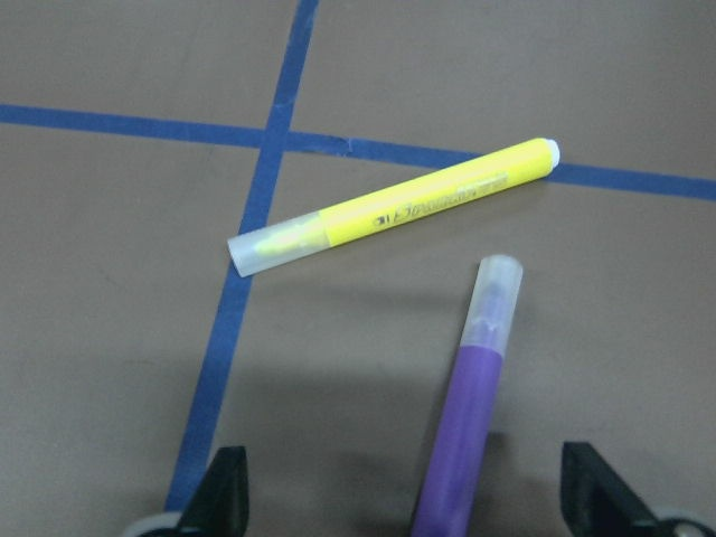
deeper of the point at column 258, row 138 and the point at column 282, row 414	the point at column 258, row 138
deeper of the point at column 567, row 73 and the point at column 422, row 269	the point at column 567, row 73
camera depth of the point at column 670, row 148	21.2 cm
